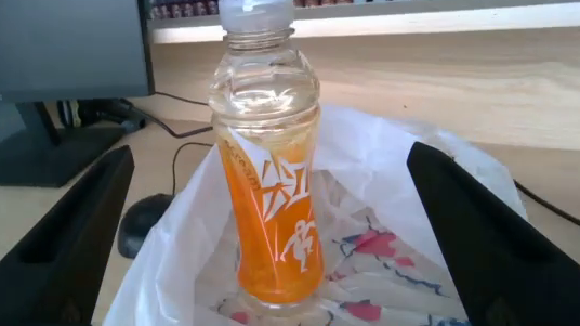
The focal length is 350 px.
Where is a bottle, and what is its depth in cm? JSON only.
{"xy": [264, 88], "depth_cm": 18.0}
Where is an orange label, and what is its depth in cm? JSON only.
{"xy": [268, 173], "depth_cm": 19.9}
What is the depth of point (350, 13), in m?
0.392
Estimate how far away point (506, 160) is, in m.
0.434
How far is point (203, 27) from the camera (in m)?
0.452
